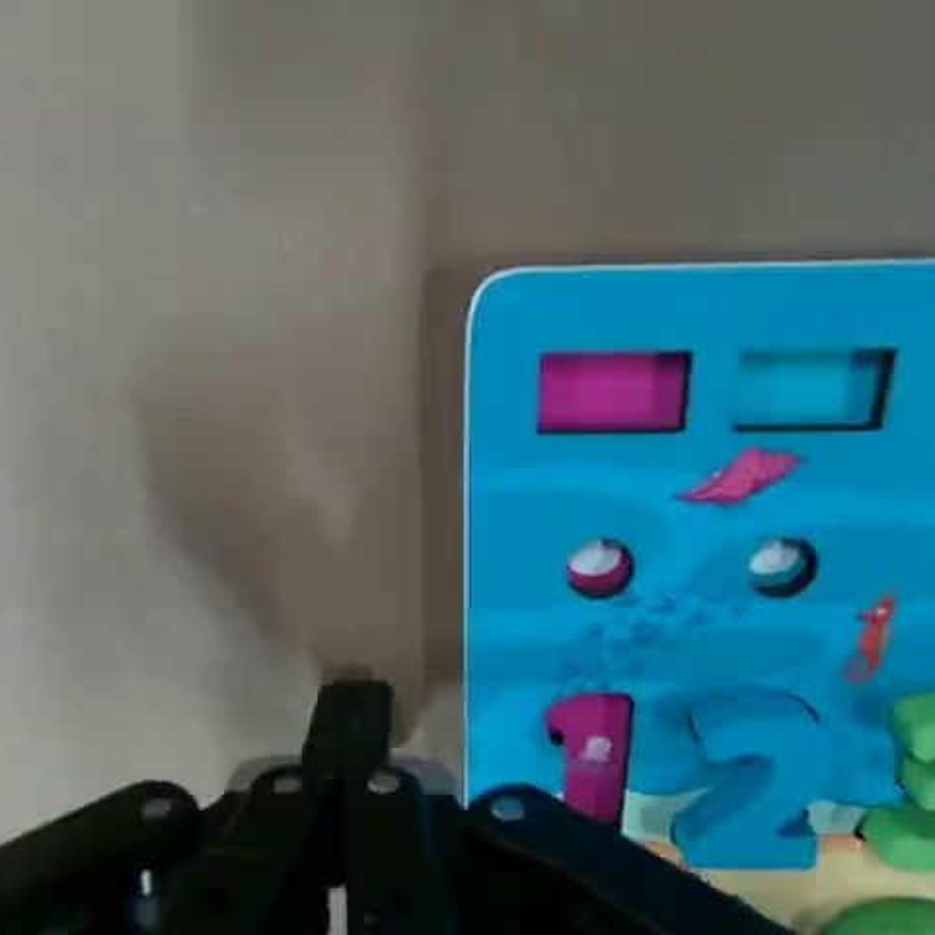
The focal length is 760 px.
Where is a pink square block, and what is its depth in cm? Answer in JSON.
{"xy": [587, 390], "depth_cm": 13.0}
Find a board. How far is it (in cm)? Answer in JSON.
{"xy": [743, 468], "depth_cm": 13.2}
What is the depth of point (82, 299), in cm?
13.2
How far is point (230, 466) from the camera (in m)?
0.141
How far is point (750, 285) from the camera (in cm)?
12.1
